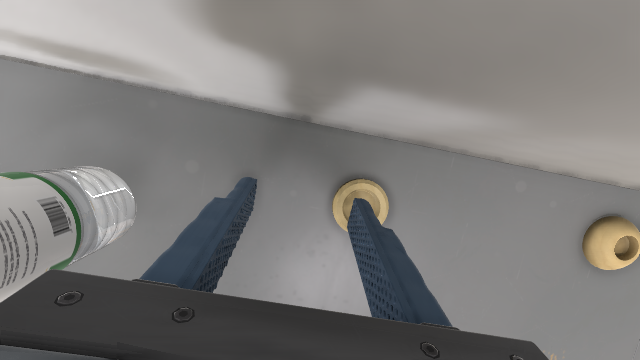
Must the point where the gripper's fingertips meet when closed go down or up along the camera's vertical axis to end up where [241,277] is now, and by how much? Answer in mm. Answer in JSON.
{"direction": "down", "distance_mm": 65}

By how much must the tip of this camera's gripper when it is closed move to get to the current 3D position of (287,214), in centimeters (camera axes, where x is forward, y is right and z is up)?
(3.3, -1.5, -1.2)

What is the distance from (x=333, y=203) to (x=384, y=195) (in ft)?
0.14

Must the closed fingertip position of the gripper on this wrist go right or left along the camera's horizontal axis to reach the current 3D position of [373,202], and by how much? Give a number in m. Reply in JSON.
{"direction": "right", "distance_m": 0.056}

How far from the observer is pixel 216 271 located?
0.12 metres

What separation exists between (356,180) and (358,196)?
0.045 ft

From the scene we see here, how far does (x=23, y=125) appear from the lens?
0.22 metres

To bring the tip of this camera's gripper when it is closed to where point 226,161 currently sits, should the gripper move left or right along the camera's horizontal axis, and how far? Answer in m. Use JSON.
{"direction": "left", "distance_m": 0.063}

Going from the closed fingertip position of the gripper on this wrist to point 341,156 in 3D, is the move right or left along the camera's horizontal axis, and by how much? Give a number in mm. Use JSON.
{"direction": "right", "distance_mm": 29}

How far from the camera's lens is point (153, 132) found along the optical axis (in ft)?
0.74

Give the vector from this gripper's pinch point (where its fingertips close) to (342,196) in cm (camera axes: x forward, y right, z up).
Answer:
(2.5, 3.0, 0.4)

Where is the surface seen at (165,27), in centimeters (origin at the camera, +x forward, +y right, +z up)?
(7.2, -3.8, 3.8)

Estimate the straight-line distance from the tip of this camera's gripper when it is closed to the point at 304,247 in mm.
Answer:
55

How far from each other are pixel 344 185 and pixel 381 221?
0.140 ft

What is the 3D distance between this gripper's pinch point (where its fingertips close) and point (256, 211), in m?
0.05

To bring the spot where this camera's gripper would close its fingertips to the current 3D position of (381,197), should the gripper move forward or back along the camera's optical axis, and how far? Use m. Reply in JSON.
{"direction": "forward", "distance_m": 0.027}

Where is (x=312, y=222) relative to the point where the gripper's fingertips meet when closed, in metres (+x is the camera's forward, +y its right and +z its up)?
(0.035, 0.005, -0.019)

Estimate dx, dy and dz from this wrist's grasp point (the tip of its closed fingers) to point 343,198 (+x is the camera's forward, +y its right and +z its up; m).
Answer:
(0.025, 0.031, 0.002)

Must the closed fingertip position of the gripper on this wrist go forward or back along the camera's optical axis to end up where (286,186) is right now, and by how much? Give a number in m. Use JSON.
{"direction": "forward", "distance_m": 0.030}

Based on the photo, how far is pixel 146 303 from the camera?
66 millimetres
